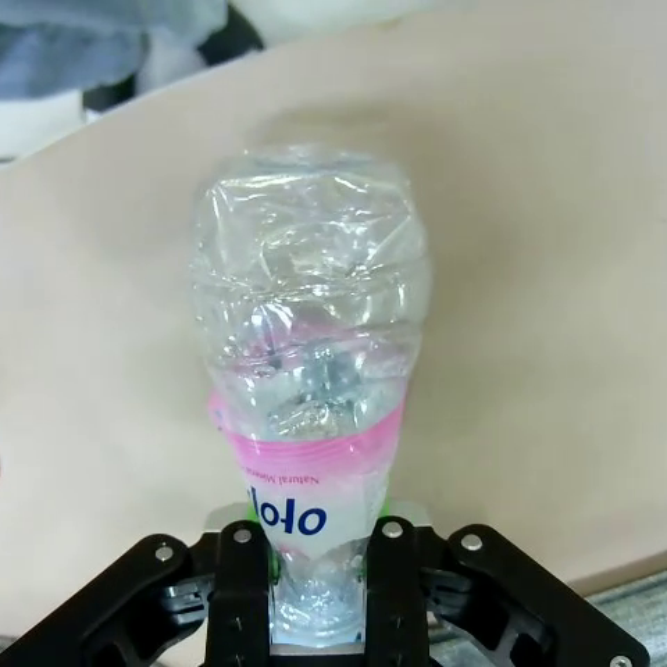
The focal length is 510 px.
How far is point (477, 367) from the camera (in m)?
0.151
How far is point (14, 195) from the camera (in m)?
0.147
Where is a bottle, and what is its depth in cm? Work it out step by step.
Location: (313, 278)
Edges: (213, 396), (403, 396)
Size in the image = 403 - 213 = 190 px
Actual size ≈ 3.8 cm
Depth = focal length × actual size / size in the image = 510 × 3.8 / 190 = 10.2 cm
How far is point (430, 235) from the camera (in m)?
0.136
